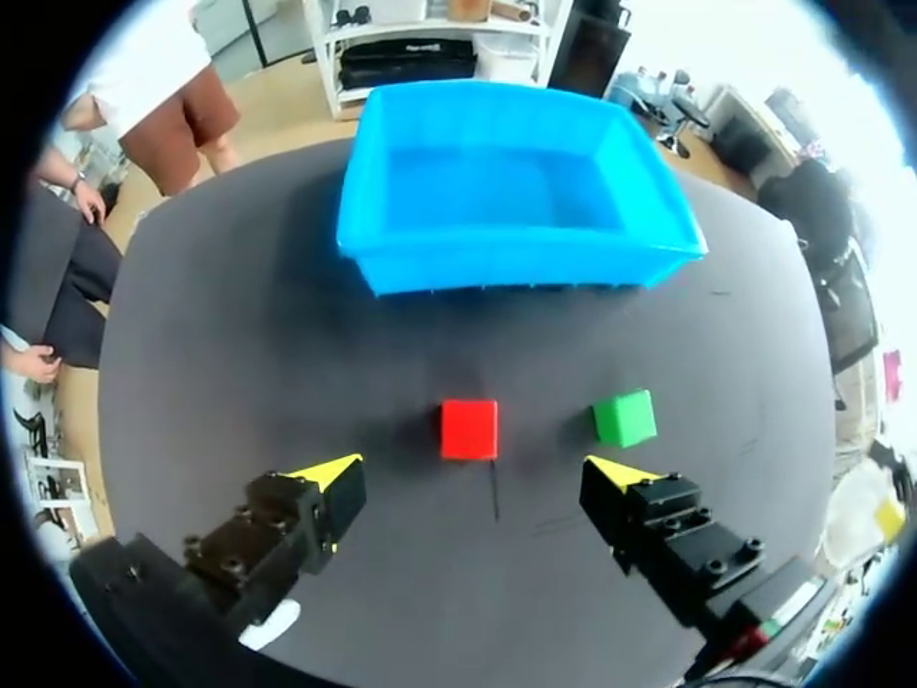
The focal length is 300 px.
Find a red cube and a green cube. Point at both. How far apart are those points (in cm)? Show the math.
Red cube: pixel (470, 427), depth ≈ 15.5 cm
Green cube: pixel (626, 419), depth ≈ 16.2 cm
Difference across the image ≈ 9.4 cm
Depth difference = 16.2 - 15.5 = 0.7 cm
Total distance = √(difference across the image² + depth difference²) = √(9.4² + 0.7²) = 9.4 cm
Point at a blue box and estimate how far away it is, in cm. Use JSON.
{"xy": [386, 260], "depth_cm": 15.0}
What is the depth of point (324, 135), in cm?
111.5
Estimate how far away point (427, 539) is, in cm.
16.4
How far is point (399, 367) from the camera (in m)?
0.188
